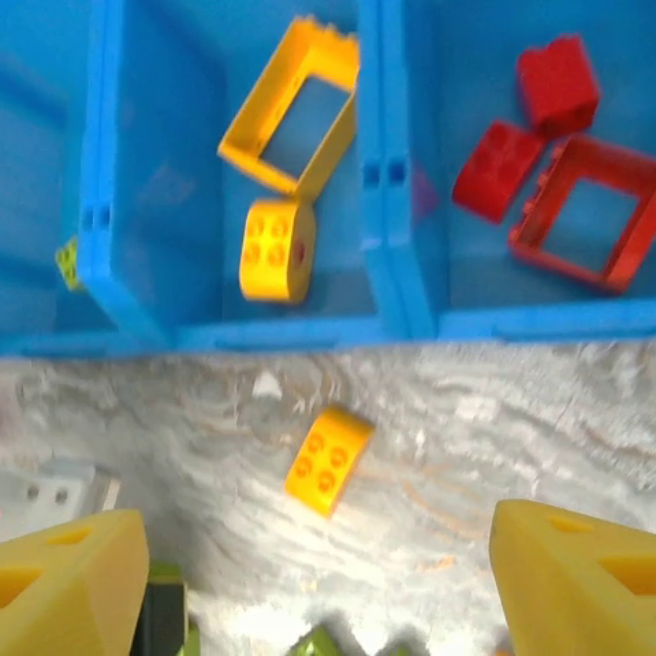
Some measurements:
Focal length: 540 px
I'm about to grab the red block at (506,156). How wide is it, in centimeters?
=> 3.2 cm
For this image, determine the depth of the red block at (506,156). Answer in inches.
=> 11.5 in
